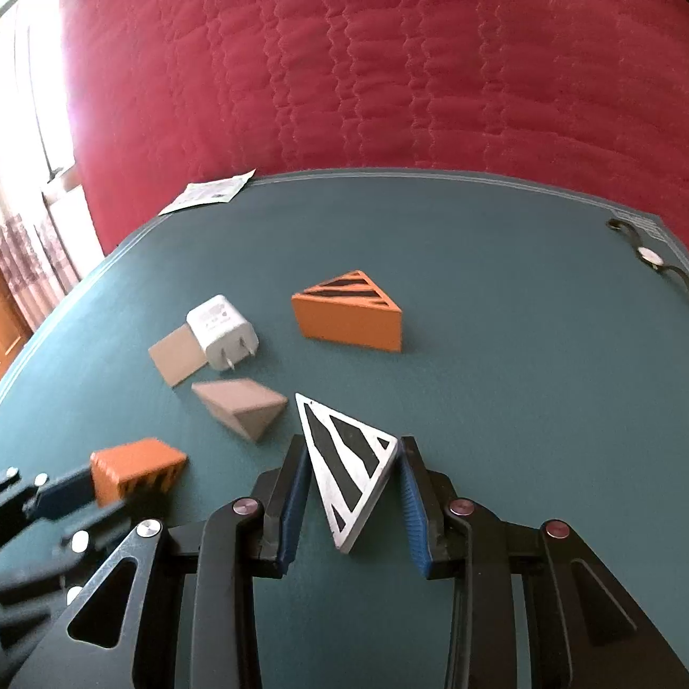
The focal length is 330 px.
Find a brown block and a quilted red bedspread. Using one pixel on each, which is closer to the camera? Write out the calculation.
Brown block: at (345, 309), depth ≈ 16.2 cm
Quilted red bedspread: at (460, 96), depth ≈ 30.7 cm
Comparison: 16.2 < 30.7
Closer: brown block
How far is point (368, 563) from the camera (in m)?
0.10
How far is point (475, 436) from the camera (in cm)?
13.5
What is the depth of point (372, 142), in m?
0.39
